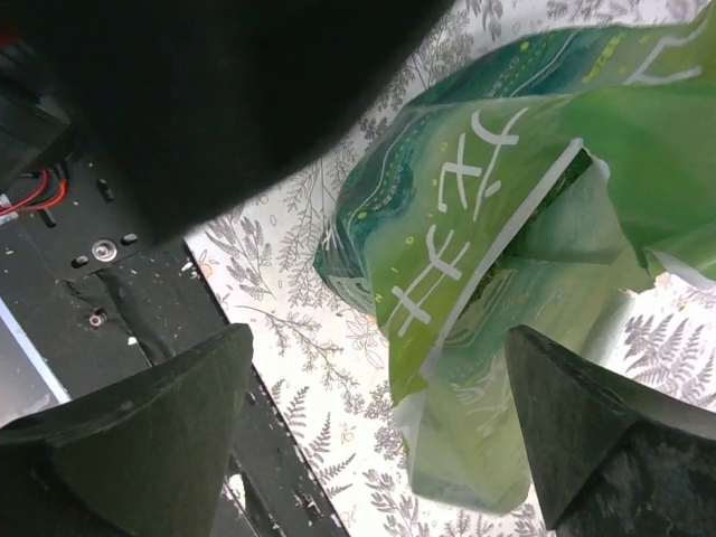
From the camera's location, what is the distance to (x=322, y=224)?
14.19 inches

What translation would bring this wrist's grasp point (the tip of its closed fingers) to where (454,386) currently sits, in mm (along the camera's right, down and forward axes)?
(24, 17, 0)

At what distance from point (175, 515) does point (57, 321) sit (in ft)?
0.98

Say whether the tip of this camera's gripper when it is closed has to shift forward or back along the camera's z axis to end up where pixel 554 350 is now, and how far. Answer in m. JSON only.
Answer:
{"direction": "back", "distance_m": 0.037}

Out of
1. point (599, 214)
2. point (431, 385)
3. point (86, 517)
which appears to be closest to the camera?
point (86, 517)

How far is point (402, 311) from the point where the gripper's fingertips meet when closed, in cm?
2.6

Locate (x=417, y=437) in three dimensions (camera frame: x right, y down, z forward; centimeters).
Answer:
(1.8, 5.2, 14.6)

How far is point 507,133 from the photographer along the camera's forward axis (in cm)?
15.4

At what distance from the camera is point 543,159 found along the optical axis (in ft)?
0.44

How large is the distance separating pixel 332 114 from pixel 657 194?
0.325 ft

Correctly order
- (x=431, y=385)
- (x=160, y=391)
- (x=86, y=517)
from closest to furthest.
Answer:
(x=86, y=517), (x=160, y=391), (x=431, y=385)

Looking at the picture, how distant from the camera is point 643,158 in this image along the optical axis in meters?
0.12

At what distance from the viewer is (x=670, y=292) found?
0.42m

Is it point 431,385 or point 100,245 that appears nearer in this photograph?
point 431,385

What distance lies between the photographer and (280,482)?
1.274 ft

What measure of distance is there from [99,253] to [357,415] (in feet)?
0.74

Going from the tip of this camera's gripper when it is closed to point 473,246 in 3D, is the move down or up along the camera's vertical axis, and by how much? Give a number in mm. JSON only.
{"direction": "up", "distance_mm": 27}

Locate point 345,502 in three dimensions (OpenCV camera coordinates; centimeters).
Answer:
(-1.0, 19.6, 40.1)

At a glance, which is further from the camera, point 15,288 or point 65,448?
point 15,288

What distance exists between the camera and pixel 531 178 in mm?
136

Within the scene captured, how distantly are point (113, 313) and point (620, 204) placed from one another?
331 mm

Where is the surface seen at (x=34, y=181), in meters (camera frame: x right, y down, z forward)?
(-0.206, -0.055, 0.317)

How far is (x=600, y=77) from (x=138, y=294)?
31.3 cm

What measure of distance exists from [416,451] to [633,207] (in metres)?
0.09

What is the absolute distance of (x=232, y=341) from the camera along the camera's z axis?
0.13m

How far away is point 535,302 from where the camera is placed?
144 mm

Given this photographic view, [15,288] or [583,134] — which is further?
[15,288]
